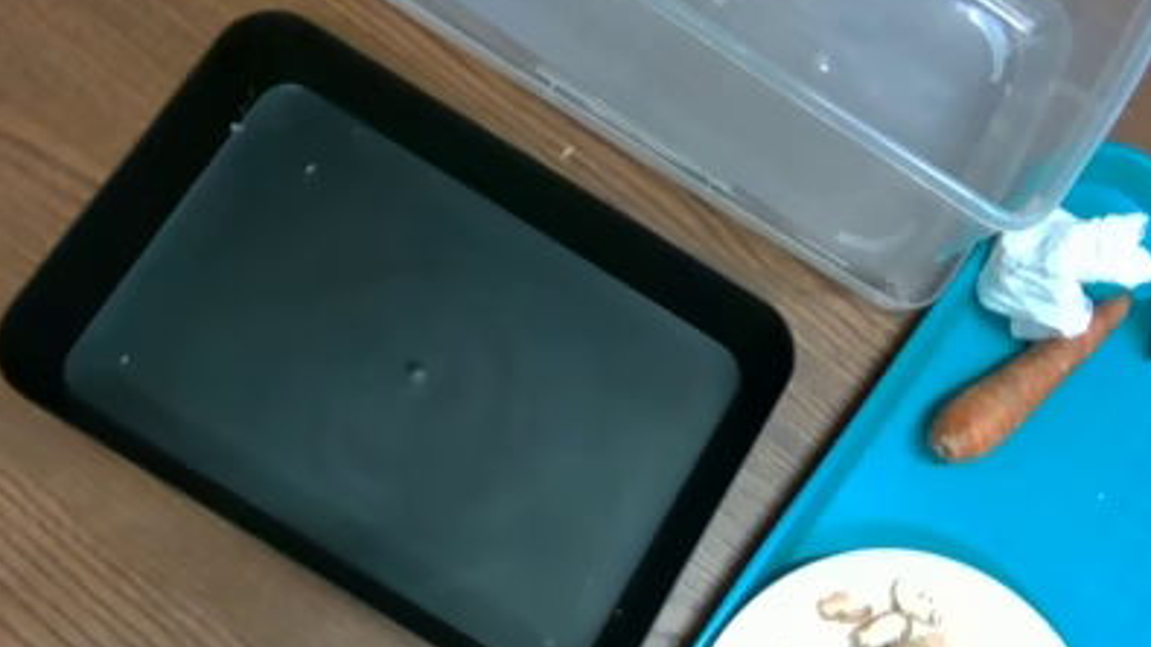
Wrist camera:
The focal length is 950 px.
Depth reading at the black tray, in cm? 39.9
What's the biggest dimension of the black tray, in cm? 27.6
The black tray width, in cm? 19.3
